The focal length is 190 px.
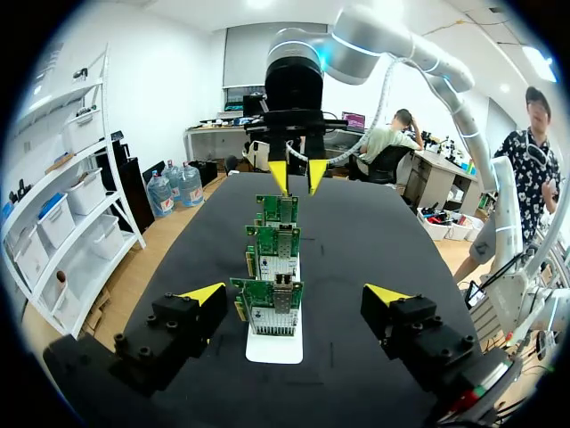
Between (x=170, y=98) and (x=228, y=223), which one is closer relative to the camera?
(x=228, y=223)

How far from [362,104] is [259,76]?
5.582 ft

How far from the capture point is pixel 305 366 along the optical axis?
0.201m

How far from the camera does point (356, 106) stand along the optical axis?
2451 mm

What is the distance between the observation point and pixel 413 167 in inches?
70.38

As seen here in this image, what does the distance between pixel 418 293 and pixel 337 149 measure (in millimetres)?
2589

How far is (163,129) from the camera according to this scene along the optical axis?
178.8 centimetres

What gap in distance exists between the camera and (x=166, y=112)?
1723 mm

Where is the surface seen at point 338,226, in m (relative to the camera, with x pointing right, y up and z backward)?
(0.117, -0.021, -0.475)

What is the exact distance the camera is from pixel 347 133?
8.285 feet

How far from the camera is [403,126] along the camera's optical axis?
1.440 meters

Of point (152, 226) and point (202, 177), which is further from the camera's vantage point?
point (202, 177)

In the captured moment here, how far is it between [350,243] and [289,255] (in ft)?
0.761

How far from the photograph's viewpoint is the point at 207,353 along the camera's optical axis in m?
0.199

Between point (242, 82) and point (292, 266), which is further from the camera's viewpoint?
point (242, 82)

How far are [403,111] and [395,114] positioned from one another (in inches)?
3.86

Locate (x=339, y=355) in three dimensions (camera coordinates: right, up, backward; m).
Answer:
(0.068, -0.202, -0.215)
